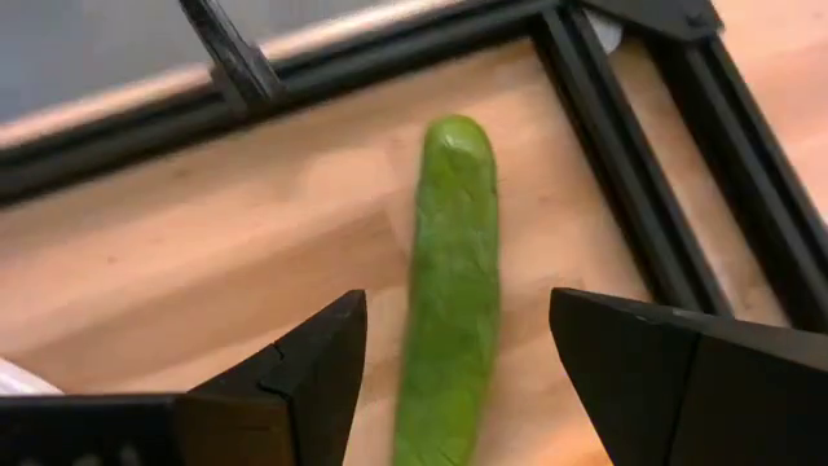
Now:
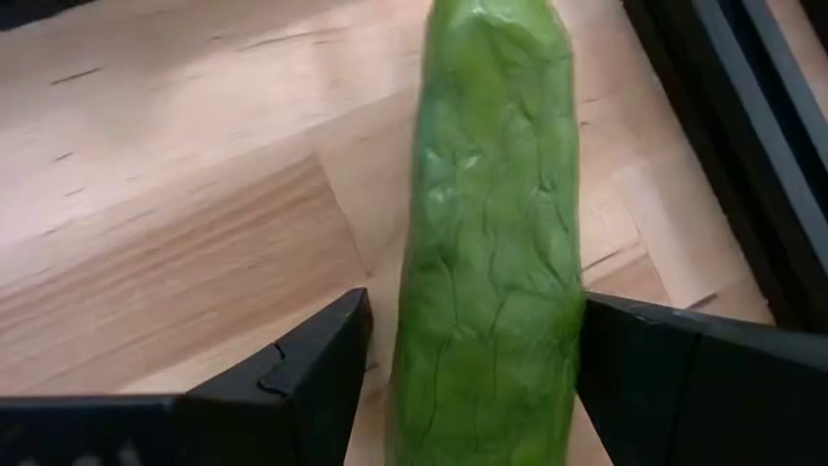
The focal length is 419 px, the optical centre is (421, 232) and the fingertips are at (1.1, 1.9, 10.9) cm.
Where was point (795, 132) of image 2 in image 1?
[661, 213]
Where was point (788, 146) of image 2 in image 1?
[657, 220]
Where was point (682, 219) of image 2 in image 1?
[604, 256]
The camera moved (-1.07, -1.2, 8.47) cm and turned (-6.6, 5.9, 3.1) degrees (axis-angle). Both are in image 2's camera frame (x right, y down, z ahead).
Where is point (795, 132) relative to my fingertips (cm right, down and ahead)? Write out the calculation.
Same point in image 1: (661, 213)
Lens distortion: small
Without the rotation = (661, 213) rotated by (6.6, -5.9, -3.1) degrees = (607, 155)
Parallax in x = 607 − 795 = -188 px
Pixels from centre = 607 − 421 = 186 px
Depth = (focal length × move right − pixels from centre × move ahead) / parallax = (419 × (-1.07) − 186 × 8.47) / (-188) = (-448.33 − 1575.42) / (-188) = -2023.75 / (-188) = 10.8 cm
Right of the camera ≈ 9.8 cm
Down from the camera ≈ -2.6 cm
From the fingertips = (right, down, depth) − fingertips = (9.8, -2.6, 10.8) − (1.1, 1.9, 10.9) = (8.7, -4.5, -0.1) cm
Would closing now pinch that exact spot? no
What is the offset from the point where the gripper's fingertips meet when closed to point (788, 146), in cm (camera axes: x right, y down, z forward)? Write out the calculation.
Same point in image 1: (657, 220)
Lens distortion: small
Without the rotation = (657, 220) rotated by (6.6, -5.9, -3.1) degrees = (603, 162)
Parallax in x = 603 − 788 = -185 px
Pixels from centre = 603 − 421 = 182 px
Depth = (focal length × move right − pixels from centre × move ahead) / parallax = (419 × (-1.07) − 182 × 8.47) / (-185) = (-448.33 − 1541.54) / (-185) = -1989.87 / (-185) = 10.8 cm
Right of the camera ≈ 9.6 cm
Down from the camera ≈ -2.3 cm
From the fingertips = (right, down, depth) − fingertips = (9.6, -2.3, 10.8) − (1.1, 1.9, 10.9) = (8.5, -4.2, -0.1) cm
Would closing now pinch that exact spot? no
